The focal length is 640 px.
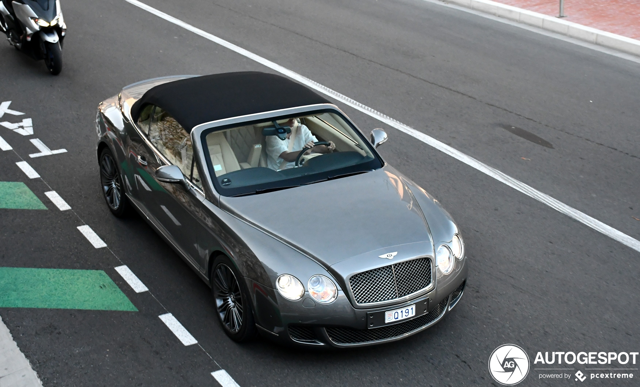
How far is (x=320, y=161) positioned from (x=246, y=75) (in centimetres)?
145

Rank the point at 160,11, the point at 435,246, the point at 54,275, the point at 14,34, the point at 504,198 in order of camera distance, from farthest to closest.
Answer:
the point at 160,11 → the point at 14,34 → the point at 504,198 → the point at 54,275 → the point at 435,246

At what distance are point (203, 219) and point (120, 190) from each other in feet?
5.96

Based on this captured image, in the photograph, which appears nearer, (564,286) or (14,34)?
(564,286)

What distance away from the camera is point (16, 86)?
395 inches

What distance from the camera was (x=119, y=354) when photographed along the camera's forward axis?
4824 millimetres

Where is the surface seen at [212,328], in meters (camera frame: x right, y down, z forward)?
(-0.86, 1.08, 5.14)

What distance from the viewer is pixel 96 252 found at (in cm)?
613

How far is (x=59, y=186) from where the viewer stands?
724 cm

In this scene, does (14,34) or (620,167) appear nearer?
(620,167)

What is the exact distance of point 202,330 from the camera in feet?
16.8

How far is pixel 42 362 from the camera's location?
4.71 metres

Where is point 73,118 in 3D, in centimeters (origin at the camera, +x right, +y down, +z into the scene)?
(-342, -104, 895)

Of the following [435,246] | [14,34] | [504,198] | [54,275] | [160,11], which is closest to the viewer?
[435,246]

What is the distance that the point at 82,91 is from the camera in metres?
9.83

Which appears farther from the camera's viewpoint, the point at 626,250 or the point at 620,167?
the point at 620,167

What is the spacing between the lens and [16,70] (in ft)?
35.0

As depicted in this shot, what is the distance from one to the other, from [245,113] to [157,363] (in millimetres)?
2221

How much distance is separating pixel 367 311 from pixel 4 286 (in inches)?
127

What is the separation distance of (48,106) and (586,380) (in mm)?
7912

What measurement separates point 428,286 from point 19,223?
4.25 m

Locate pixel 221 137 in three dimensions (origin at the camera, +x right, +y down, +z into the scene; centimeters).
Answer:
(-84, -48, 551)

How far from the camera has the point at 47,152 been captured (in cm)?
797
